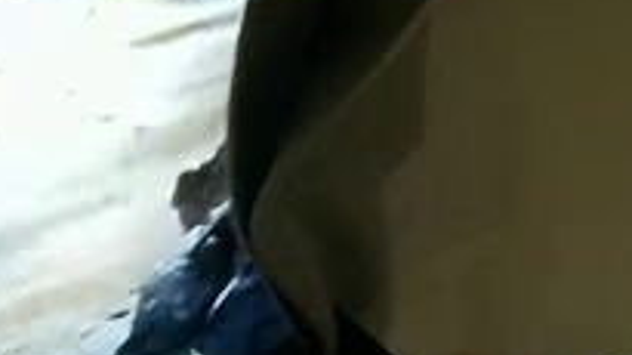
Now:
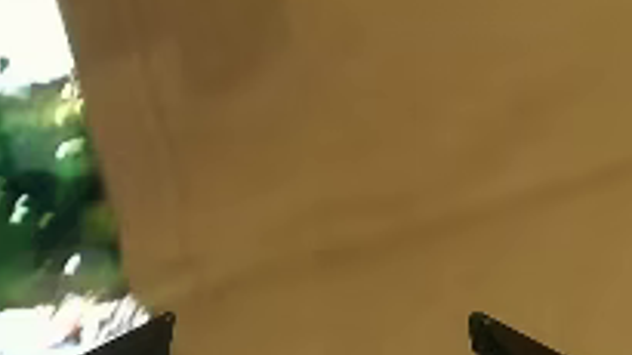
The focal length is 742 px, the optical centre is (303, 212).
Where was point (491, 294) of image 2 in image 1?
out of view
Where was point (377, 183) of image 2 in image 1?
out of view
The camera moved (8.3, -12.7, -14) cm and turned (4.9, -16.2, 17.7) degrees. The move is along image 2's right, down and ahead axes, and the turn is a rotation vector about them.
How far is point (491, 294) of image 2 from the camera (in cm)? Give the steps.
Match in image 1: out of view, so can't triangulate
Depth ≈ 32.4 cm
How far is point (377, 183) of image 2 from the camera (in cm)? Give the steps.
Match in image 1: out of view, so can't triangulate
Depth ≈ 29.2 cm
